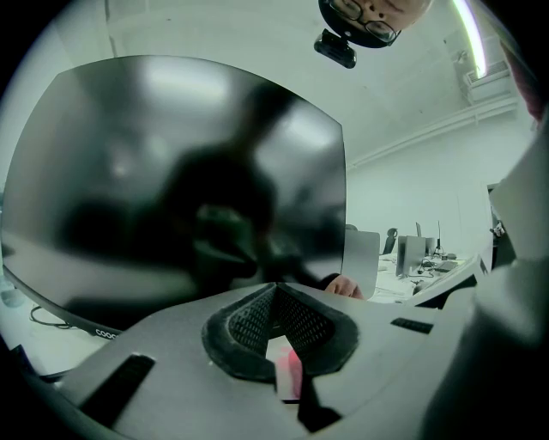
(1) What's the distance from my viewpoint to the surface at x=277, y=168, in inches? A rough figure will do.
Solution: About 6 inches.
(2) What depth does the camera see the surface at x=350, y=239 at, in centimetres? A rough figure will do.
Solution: Around 34 centimetres.
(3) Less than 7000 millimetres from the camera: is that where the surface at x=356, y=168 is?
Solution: Yes.
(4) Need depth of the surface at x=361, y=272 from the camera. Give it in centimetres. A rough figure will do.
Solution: The camera is 36 centimetres from the surface at x=361, y=272.
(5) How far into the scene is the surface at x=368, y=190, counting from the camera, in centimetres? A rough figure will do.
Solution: 264 centimetres or so.
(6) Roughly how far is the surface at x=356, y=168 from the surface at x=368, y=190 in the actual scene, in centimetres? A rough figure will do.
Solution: Roughly 71 centimetres in a straight line.
